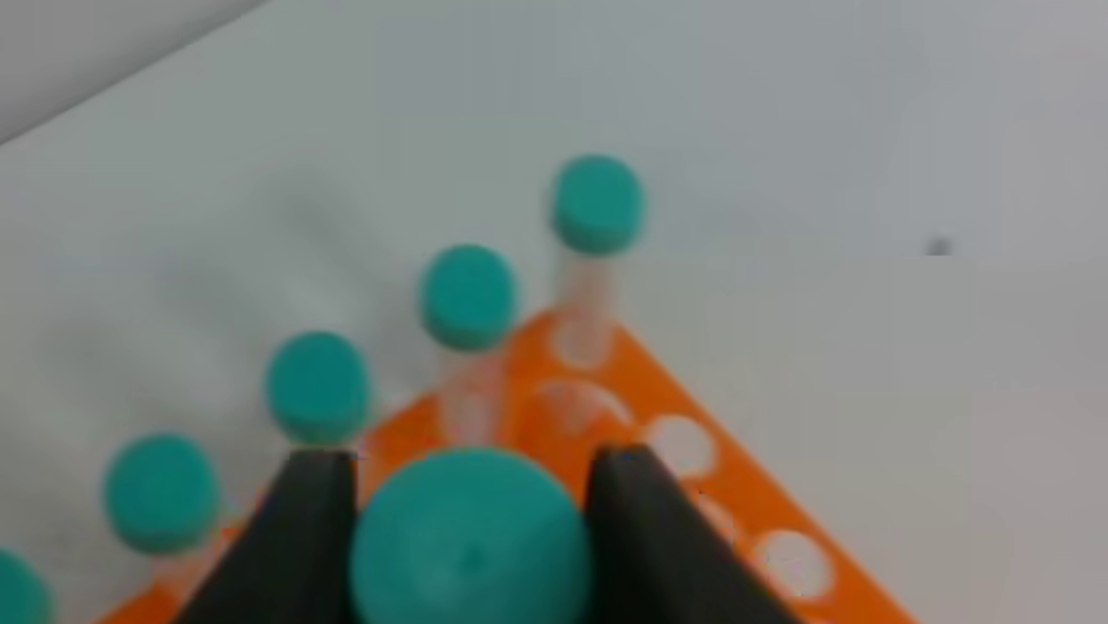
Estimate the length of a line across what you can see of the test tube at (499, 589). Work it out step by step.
True size ≈ 1.9 cm
Endpoints: (350, 589), (591, 589)
Size in the image = 591 - 350 = 241 px
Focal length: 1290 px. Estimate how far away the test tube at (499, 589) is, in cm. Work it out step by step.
Depth = focal length * true size / size in the image = 1290 * 1.9 / 241 = 10.2 cm
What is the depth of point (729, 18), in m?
0.459
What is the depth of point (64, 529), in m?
0.356
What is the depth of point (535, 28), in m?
0.458
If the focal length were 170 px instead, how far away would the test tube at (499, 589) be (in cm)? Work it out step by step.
Depth = focal length * true size / size in the image = 170 * 1.9 / 241 = 1.3 cm
